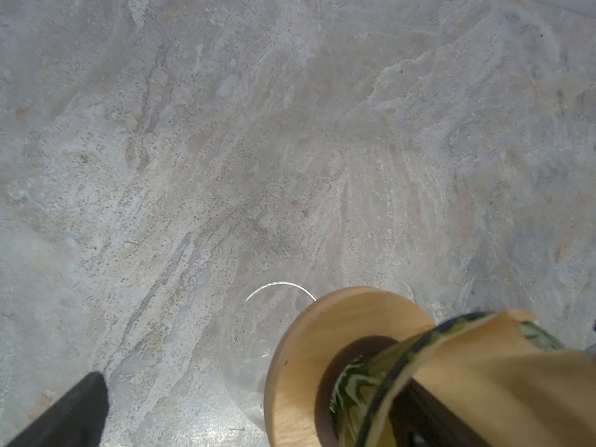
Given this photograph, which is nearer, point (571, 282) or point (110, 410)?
point (110, 410)

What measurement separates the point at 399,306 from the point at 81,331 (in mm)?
215

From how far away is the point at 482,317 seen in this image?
112 mm

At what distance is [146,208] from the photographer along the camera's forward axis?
8.57 inches

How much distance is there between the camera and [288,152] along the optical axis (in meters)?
0.27

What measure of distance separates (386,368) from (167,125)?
21.4 centimetres

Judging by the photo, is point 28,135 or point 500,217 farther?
point 500,217

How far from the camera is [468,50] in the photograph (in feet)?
1.18

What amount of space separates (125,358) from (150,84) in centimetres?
20.2

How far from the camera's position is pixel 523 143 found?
38.9 centimetres

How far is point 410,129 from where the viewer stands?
324 millimetres

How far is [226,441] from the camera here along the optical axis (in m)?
0.24

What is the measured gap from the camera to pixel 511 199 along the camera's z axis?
37.9 centimetres

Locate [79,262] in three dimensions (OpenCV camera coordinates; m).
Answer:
(-0.162, 0.027, 0.198)

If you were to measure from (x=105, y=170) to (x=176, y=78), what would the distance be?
0.296ft

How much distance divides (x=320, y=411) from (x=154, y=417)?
157 mm

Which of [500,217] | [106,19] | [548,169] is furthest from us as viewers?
[548,169]

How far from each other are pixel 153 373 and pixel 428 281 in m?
0.27

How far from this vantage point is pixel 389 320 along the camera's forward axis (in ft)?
0.51

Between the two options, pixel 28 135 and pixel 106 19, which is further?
pixel 106 19

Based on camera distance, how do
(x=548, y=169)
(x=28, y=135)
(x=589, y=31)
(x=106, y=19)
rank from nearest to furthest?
(x=28, y=135), (x=106, y=19), (x=548, y=169), (x=589, y=31)

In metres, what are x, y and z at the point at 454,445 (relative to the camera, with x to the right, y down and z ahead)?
(0.033, 0.045, 0.072)

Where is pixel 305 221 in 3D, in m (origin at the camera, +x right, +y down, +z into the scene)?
(0.005, -0.001, 0.274)
